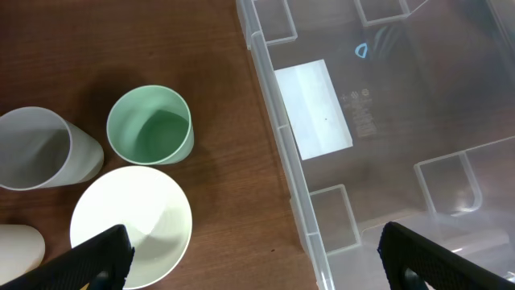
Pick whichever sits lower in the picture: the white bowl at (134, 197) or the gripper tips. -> The gripper tips.
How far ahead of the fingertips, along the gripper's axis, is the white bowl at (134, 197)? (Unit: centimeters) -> 17.6 centimeters.
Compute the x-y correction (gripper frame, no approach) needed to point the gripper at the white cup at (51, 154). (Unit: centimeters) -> 24.1 centimeters left, 6.9 centimeters down.
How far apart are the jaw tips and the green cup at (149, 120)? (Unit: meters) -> 0.255 meters.
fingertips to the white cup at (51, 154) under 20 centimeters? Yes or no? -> No.
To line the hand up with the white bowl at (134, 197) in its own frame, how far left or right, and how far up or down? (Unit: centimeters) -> 14.4 centimeters left, 11.6 centimeters down.
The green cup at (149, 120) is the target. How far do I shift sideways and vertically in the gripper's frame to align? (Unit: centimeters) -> 12.8 centimeters left, 3.6 centimeters down.
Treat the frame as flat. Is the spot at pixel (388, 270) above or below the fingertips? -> Below.
